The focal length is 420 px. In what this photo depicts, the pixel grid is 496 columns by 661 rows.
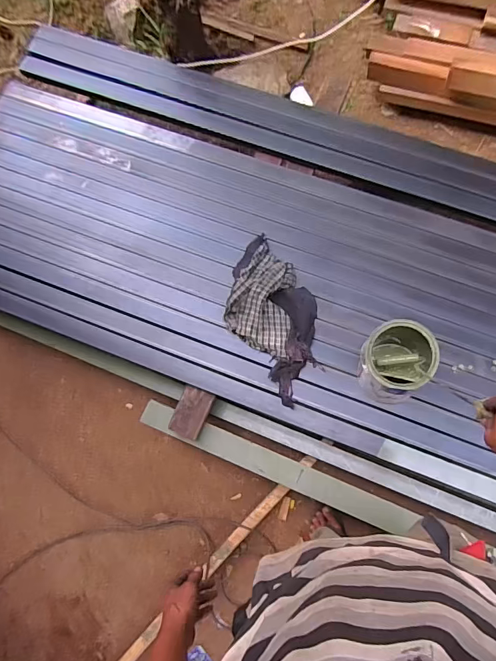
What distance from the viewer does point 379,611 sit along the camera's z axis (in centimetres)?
30.5

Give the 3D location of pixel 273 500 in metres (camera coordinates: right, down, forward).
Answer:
(0.084, 0.547, 1.271)

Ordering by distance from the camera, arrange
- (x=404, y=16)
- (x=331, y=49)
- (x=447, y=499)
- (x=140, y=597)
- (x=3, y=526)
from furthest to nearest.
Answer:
(x=331, y=49) > (x=404, y=16) > (x=3, y=526) > (x=140, y=597) > (x=447, y=499)

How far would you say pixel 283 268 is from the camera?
1239mm

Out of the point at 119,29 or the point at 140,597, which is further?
the point at 119,29

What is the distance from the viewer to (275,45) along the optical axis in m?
1.86

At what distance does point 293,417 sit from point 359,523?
40.7cm

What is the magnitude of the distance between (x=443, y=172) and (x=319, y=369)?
869 millimetres

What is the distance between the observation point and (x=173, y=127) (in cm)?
186.6

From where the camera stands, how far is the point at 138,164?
147.3cm

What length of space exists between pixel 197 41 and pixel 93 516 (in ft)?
5.67

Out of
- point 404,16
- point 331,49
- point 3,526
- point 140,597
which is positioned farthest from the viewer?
point 331,49

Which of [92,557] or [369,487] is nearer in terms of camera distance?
[369,487]

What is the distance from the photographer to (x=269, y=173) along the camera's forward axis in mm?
1376

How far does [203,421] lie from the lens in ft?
3.96

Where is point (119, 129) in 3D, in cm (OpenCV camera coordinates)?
(-39.4, -61.8, 154.6)

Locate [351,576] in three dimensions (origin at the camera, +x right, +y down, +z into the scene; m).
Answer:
(0.103, 0.246, 0.377)

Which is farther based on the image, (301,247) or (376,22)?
(376,22)

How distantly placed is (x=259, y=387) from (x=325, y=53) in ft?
4.60

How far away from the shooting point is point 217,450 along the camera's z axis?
47.63 inches

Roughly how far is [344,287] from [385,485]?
59.4 centimetres

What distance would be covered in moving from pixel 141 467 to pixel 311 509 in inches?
23.15

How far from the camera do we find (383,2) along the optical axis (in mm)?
1715
